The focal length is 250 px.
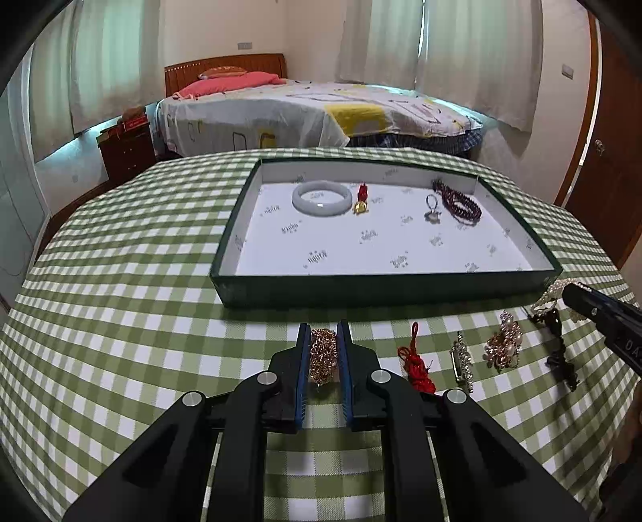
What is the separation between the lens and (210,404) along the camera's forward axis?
0.064 metres

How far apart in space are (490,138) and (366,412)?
1912 millimetres

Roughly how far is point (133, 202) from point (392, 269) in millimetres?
383

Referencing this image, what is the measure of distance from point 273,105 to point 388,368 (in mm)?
701

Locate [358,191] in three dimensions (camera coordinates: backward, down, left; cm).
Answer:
(-30.3, -9.8, -4.4)

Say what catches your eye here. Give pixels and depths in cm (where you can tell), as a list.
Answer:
- jade bangle [322,198]
- gold chain [323,355]
- tray [385,288]: 16.1 cm

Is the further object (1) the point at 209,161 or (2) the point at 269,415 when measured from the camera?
(1) the point at 209,161

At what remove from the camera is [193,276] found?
0.629ft

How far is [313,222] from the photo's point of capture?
0.814ft

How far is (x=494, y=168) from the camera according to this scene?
4.428 feet

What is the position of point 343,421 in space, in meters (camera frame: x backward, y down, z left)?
(-0.120, 0.087, -0.011)

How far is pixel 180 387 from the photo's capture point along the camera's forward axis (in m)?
0.124

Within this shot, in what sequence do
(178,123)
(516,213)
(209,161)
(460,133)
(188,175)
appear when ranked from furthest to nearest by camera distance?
(178,123)
(460,133)
(209,161)
(188,175)
(516,213)

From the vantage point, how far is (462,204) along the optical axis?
0.303 m

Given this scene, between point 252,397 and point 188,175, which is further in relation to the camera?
point 188,175

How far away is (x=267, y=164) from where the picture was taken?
0.977 feet

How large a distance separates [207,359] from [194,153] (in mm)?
1354

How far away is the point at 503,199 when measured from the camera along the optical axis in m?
0.265
